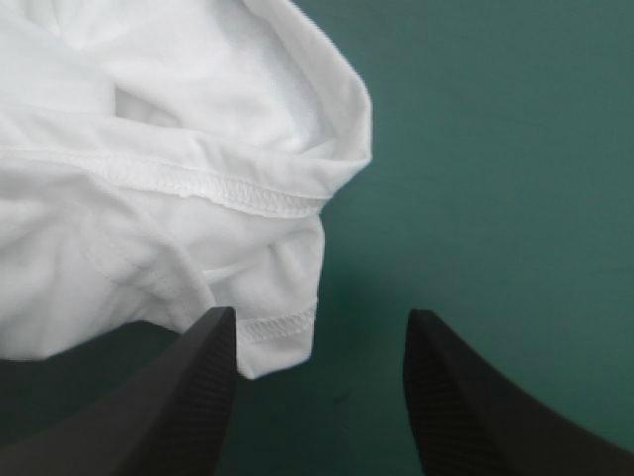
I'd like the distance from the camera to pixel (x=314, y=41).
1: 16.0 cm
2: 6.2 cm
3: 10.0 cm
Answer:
1
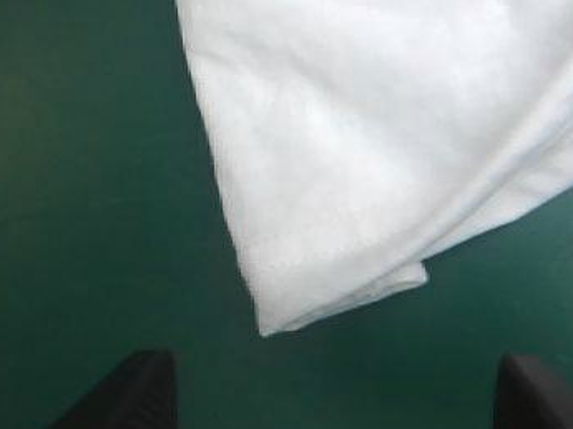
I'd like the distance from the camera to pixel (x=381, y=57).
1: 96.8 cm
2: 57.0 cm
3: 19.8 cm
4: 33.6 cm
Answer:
3
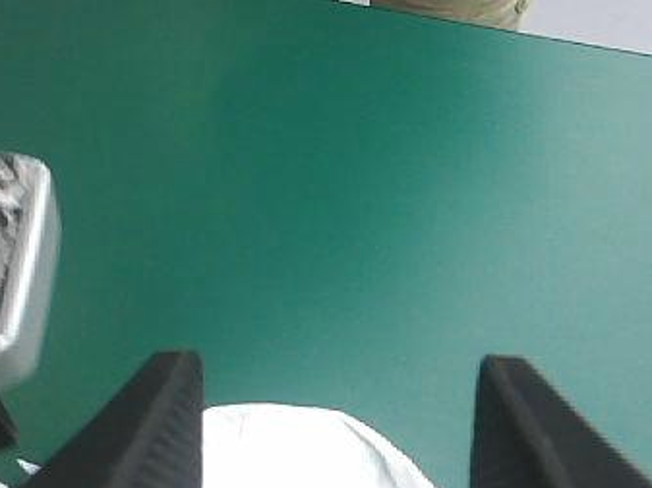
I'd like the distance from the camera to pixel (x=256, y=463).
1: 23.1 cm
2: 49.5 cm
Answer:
2
